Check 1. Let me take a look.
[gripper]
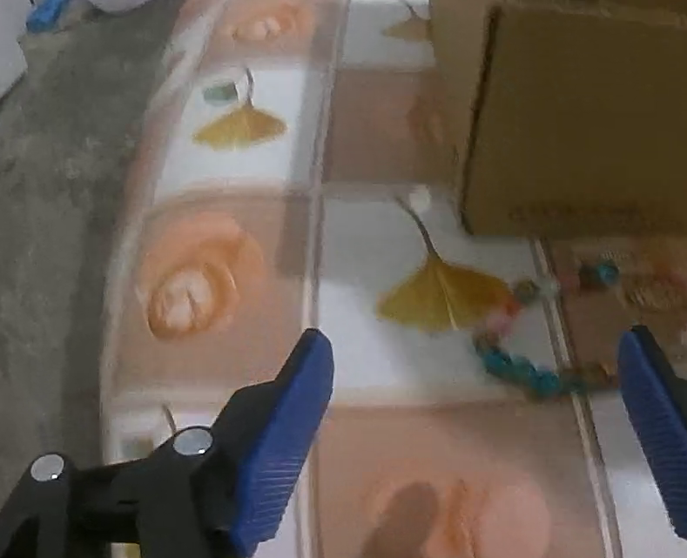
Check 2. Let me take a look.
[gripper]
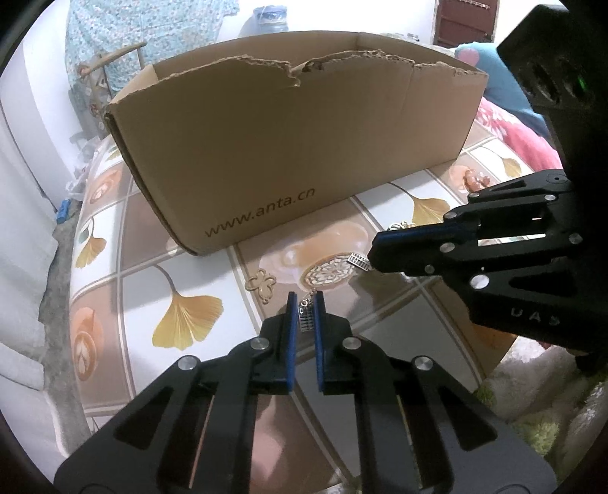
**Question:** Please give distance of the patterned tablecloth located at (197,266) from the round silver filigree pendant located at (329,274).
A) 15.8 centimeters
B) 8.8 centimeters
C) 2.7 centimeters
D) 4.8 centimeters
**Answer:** B)

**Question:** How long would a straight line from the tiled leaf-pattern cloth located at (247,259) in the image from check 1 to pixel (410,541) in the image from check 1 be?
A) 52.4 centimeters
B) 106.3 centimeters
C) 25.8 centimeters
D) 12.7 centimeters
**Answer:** D)

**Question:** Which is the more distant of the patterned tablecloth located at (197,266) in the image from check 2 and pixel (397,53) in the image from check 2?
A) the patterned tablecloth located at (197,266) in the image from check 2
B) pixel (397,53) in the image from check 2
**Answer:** B)

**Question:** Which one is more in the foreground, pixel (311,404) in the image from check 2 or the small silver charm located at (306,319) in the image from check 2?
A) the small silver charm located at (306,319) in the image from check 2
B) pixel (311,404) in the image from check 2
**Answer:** B)

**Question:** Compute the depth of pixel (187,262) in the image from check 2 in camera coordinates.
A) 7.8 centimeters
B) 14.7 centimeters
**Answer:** B)

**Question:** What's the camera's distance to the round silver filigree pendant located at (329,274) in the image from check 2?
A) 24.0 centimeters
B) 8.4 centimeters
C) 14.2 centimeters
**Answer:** C)

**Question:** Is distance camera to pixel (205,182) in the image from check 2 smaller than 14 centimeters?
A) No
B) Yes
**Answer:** B)

